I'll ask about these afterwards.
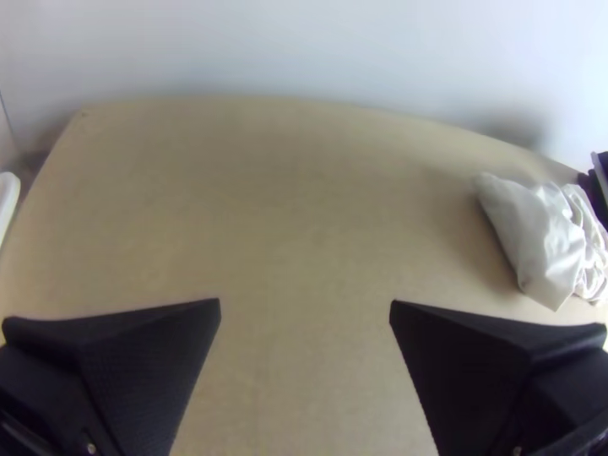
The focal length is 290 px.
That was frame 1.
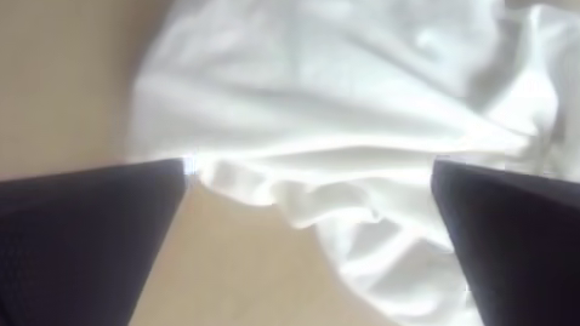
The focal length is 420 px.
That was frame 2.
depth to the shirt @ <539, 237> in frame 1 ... 24.2 cm
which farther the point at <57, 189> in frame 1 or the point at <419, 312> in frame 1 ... the point at <57, 189> in frame 1
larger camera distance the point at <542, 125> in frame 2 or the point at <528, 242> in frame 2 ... the point at <542, 125> in frame 2
